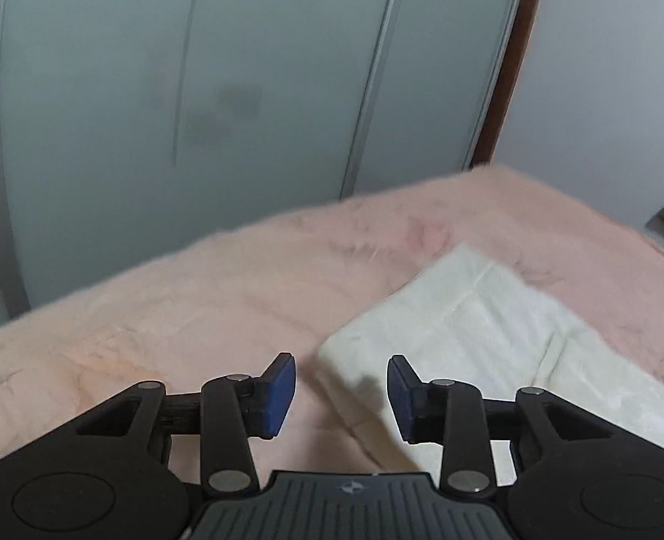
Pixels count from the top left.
[INFO] pink blanket visible: yes
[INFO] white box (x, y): not visible
[INFO] larger camera distance the spot at pixel <536, 164> or the spot at pixel <97, 247>: the spot at pixel <536, 164>
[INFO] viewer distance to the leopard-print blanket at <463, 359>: can't see any leopard-print blanket
